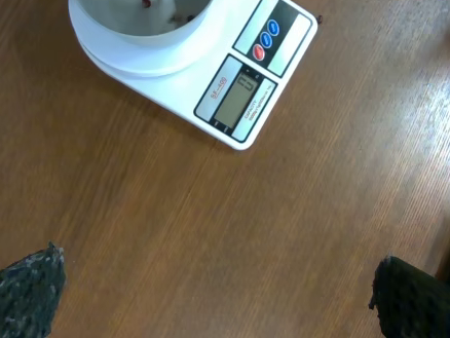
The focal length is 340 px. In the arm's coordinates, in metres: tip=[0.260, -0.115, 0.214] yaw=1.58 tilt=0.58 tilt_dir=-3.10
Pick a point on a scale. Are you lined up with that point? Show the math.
Scale: at (216, 76)
Where the gripper would land: (226, 219)
Offset right in the picture ≈ -0.011 m
Offset up in the picture ≈ 0.132 m
Picture right, in the arm's axes = (cos(yaw), sin(yaw)) = (cos(1.58), sin(1.58)) = (-0.009, 1.000)
Picture up, in the arm's axes = (-sin(yaw), cos(yaw)) = (-1.000, -0.009)
Move = offset right * picture right + offset up * picture up = -0.011 * (-0.009, 1.000) + 0.132 * (-1.000, -0.009) = (-0.132, -0.012) m
Goal = tip + move = (0.260, -0.115) + (-0.132, -0.012) = (0.128, -0.127) m
Length of the move = sqrt((-0.132)^2 + (-0.012)^2) = 0.133 m
Lined up (within 0.02 m)? 0.133 >= 0.02, so no
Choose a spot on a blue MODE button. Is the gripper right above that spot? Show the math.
Blue MODE button: at (272, 26)
Where the gripper would land: (226, 219)
Offset right in the picture ≈ 0.043 m
Offset up in the picture ≈ 0.185 m
Picture right, in the arm's axes = (cos(yaw), sin(yaw)) = (cos(1.58), sin(1.58)) = (-0.009, 1.000)
Picture up, in the arm's axes = (-sin(yaw), cos(yaw)) = (-1.000, -0.009)
Move = offset right * picture right + offset up * picture up = 0.043 * (-0.009, 1.000) + 0.185 * (-1.000, -0.009) = (-0.185, 0.041) m
Goal = tip + move = (0.260, -0.115) + (-0.185, 0.041) = (0.075, -0.074) m
Length of the move = sqrt((-0.185)^2 + 0.041^2) = 0.189 m
Lined up (within 0.02 m)? 0.189 >= 0.02, so no
